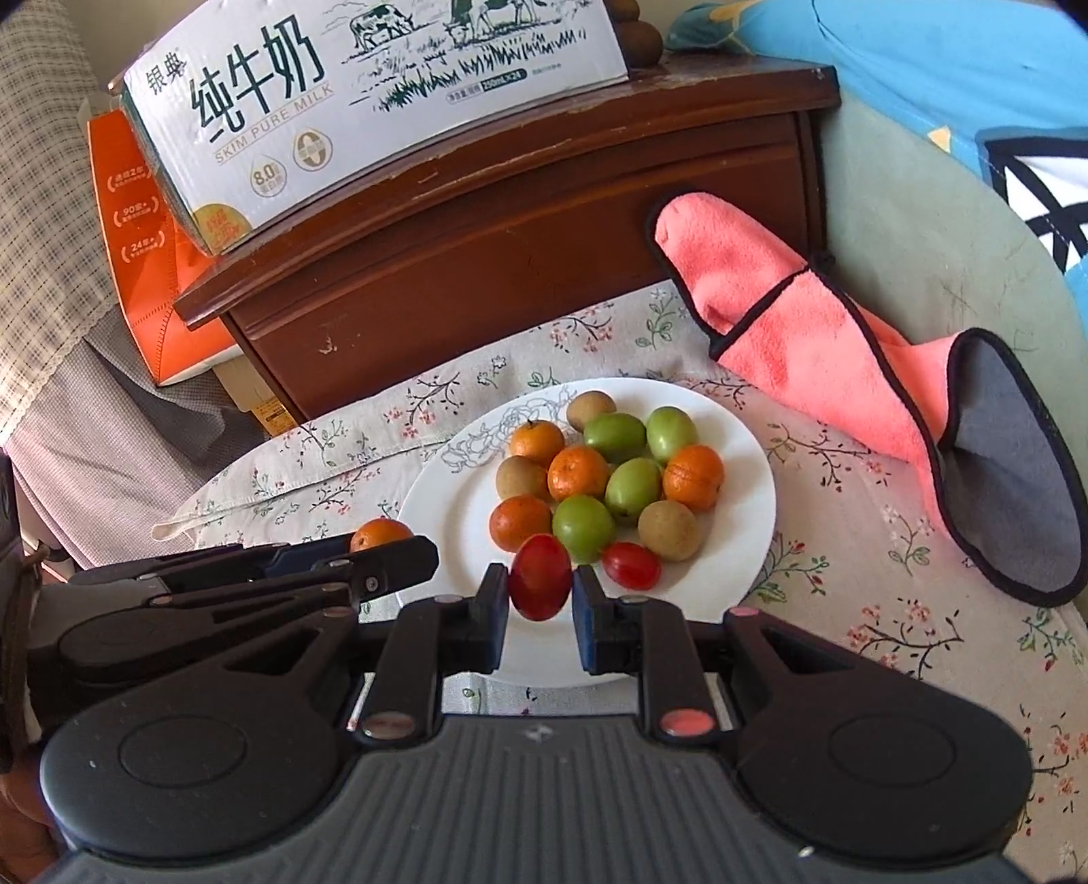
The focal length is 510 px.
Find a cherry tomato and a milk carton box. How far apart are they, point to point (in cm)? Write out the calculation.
Cherry tomato: pixel (632, 566), depth ≈ 21.5 cm
Milk carton box: pixel (258, 105), depth ≈ 25.5 cm
Offset across the image ≈ 38.4 cm
Depth offset = 25.5 − 21.5 = 4.0 cm
Straight-line distance = √(offset across the image² + depth offset²) = √(38.4² + 4.0²) = 38.6 cm
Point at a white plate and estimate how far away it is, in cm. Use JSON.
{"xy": [451, 502], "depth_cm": 29.3}
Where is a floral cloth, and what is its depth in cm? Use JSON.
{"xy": [859, 569], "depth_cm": 19.6}
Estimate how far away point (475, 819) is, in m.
0.041
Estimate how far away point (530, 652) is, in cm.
20.8
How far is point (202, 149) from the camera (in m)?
0.267
